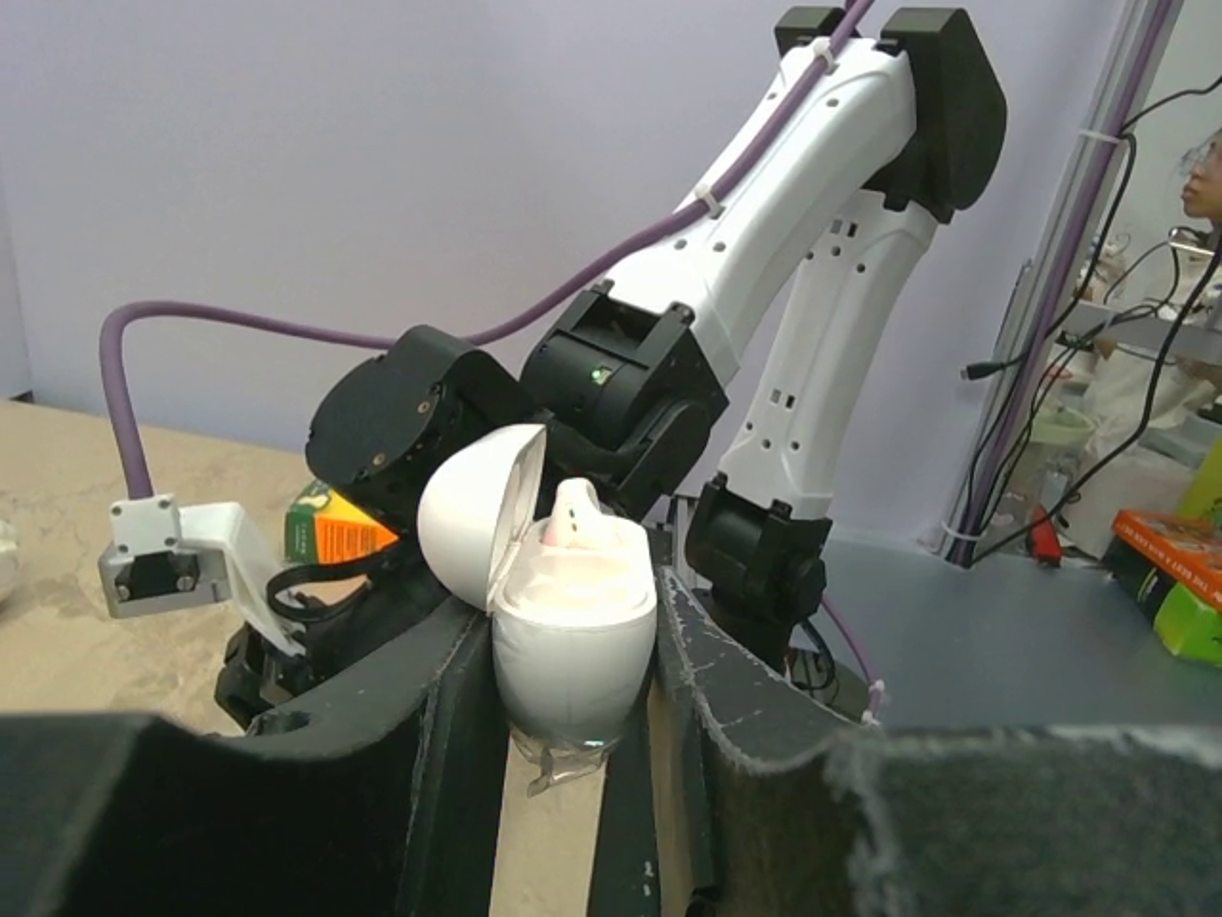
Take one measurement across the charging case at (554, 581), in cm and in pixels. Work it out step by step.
True size ≈ 4.9 cm
Edge pixels: (479, 439), (626, 716)
Apparent size = sqrt((626 - 479)^2 + (716 - 439)^2) = 314 px
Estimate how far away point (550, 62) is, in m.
0.666
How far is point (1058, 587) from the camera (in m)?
0.757
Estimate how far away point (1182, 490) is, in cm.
79.3
